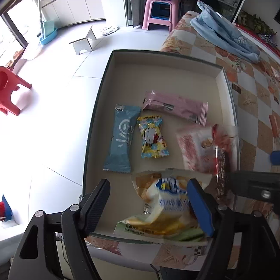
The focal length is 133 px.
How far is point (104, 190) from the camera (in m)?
0.098
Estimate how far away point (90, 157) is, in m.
0.161
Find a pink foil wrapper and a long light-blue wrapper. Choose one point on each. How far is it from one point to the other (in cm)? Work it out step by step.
Pink foil wrapper: pixel (175, 105), depth ≈ 19.7 cm
Long light-blue wrapper: pixel (120, 140), depth ≈ 17.6 cm
Gap across the image ≈ 9.7 cm
Depth gap = 19.7 − 17.6 = 2.1 cm
Straight-line distance = √(gap across the image² + depth gap²) = √(9.7² + 2.1²) = 9.9 cm
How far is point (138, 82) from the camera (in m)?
0.209
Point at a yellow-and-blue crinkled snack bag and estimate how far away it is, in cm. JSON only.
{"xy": [164, 206], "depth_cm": 11.8}
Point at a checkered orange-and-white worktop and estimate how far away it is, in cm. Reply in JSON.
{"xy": [259, 120], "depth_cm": 21.6}
